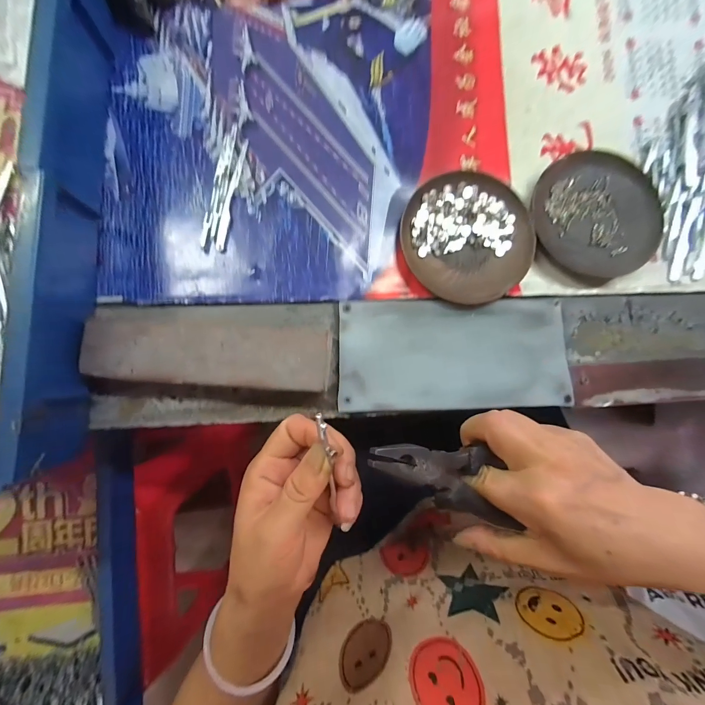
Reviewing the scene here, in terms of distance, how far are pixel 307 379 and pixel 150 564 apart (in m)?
0.40

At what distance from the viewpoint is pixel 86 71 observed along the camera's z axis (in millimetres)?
260

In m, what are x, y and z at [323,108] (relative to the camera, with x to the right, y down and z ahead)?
(-0.027, -0.227, 0.301)

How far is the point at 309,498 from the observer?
19.1 cm

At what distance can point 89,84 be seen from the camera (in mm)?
264

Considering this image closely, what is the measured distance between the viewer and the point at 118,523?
1.242ft

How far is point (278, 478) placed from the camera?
0.678ft

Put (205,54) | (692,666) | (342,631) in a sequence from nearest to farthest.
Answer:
1. (692,666)
2. (342,631)
3. (205,54)

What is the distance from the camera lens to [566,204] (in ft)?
0.97

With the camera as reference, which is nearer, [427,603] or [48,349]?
[48,349]

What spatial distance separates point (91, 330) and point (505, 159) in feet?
1.26

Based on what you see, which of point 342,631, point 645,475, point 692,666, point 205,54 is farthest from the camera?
point 645,475

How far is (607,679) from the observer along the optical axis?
0.635 ft

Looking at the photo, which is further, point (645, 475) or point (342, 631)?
point (645, 475)

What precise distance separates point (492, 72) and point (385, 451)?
0.37m

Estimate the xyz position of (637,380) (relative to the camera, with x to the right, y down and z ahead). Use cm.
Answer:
(25.4, 2.5, 29.0)

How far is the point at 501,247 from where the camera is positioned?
287mm

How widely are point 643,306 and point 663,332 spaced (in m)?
0.03

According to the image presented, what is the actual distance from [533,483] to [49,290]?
1.099 feet

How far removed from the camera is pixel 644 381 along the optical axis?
290mm

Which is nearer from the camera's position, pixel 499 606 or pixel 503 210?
pixel 499 606

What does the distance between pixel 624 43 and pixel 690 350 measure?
0.31m

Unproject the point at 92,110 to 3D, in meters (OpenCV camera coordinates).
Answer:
(-0.217, -0.202, 0.270)
